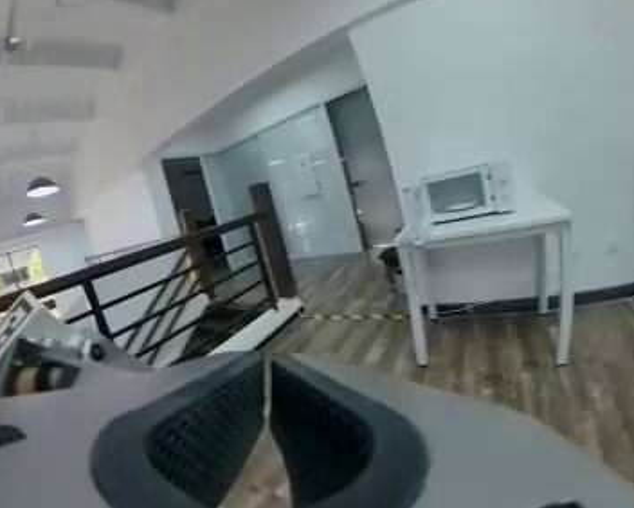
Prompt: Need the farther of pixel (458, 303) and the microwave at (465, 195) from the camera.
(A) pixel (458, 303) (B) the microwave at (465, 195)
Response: (A) pixel (458, 303)

